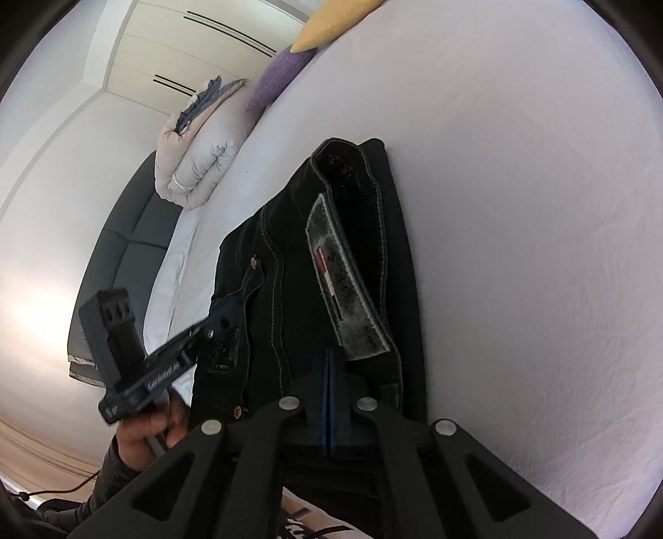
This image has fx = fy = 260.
What's the additional depth of the surface at (164, 281) compared with the grey label at (344, 282) in inches? Reply in plain English. Answer: Taking the grey label at (344, 282) as the reference, the surface at (164, 281) is farther away by 38.2 inches.
Depth to the surface at (500, 399), please. Give it in inches. Reply in plain English. Answer: From the lens, the surface at (500, 399) is about 3.2 inches away.
Which of these is closer to the viewer: the surface at (187, 367) or the surface at (387, 430)? Reply in plain English. Answer: Weighing the surface at (187, 367) against the surface at (387, 430) for camera distance, the nearer is the surface at (387, 430).
What's the depth of the surface at (513, 353) in this frame in inches? Reply in plain English. Answer: Measured from the camera, the surface at (513, 353) is 3.3 inches away.
What is the depth value of the surface at (426, 409) in inches? Reply in plain English. Answer: Along the camera's viewing axis, the surface at (426, 409) is 4.1 inches out.
What's the range from the camera to the surface at (524, 260) in inches? Reply in plain English. Answer: The depth of the surface at (524, 260) is 3.5 inches.
